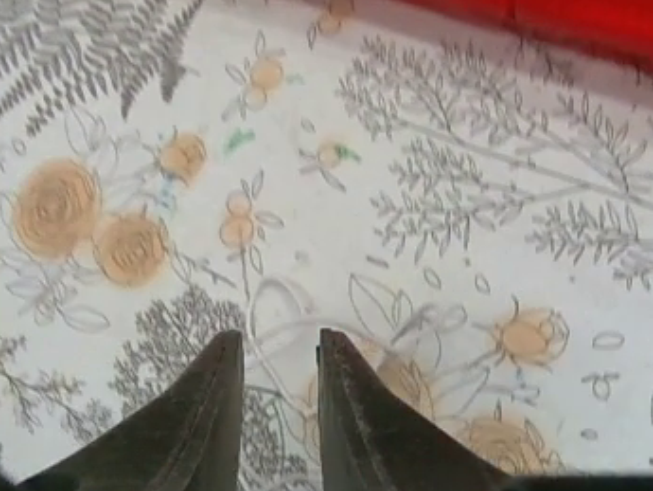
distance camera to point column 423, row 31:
26.4 centimeters
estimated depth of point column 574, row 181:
23.5 centimeters
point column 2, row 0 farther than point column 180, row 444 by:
24.0 centimeters
